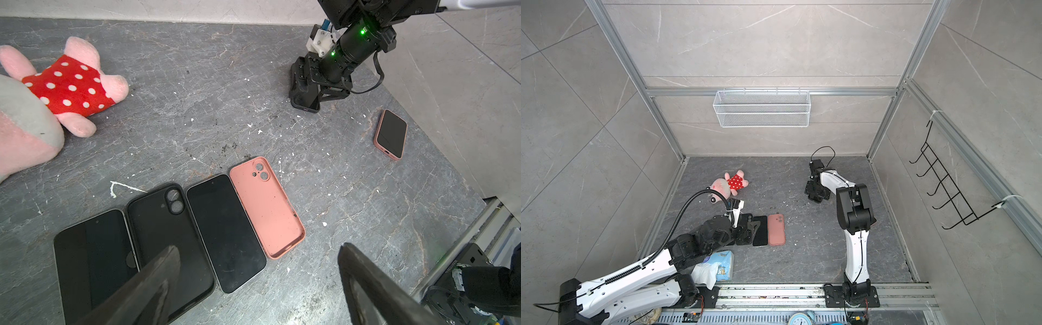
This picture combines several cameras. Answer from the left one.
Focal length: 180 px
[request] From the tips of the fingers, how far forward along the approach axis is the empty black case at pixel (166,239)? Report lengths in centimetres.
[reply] 11cm.
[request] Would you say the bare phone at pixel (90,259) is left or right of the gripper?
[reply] Left.
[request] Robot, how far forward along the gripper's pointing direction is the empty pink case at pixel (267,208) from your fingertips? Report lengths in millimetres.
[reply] 173mm.
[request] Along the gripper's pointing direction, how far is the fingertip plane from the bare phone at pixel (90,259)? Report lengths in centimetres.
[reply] 8cm.
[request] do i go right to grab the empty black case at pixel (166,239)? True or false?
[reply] False.
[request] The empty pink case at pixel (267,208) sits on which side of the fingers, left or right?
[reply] Right.
